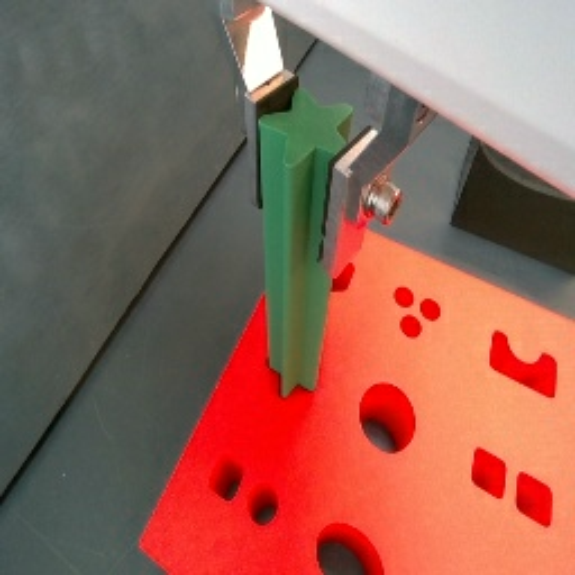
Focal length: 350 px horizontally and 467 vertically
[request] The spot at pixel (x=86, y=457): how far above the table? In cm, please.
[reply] It's 0.0 centimetres up.
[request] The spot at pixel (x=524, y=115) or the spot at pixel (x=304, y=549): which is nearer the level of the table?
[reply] The spot at pixel (x=304, y=549) is lower.
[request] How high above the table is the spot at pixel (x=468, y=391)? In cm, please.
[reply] It's 5.0 centimetres up.
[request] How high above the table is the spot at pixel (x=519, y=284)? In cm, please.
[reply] It's 0.0 centimetres up.
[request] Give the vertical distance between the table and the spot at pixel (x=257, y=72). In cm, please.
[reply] Its height is 20.4 centimetres.
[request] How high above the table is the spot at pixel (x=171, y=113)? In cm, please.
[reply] Its height is 6.0 centimetres.
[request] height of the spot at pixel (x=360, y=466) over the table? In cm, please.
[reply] Its height is 5.0 centimetres.
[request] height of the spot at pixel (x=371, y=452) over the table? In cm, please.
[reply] It's 5.0 centimetres up.
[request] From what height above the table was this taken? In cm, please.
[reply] It's 27.1 centimetres up.
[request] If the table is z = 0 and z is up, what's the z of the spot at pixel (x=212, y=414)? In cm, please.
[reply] Its height is 5.0 centimetres.
